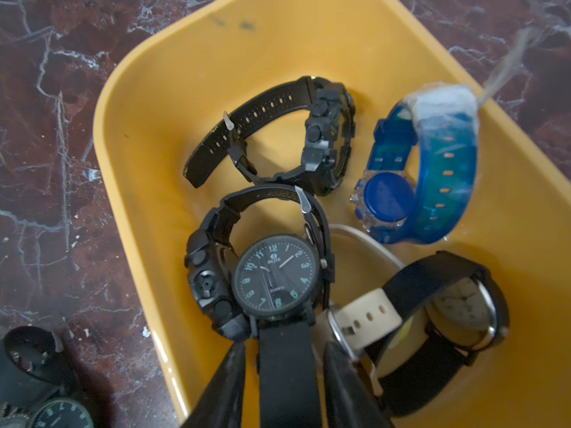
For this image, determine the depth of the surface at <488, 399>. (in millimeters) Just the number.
117

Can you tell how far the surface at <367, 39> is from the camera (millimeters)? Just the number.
141

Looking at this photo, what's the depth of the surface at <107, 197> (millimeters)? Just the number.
185

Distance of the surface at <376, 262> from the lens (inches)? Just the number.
6.0

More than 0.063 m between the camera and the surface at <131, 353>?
yes

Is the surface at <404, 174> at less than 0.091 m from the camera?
no

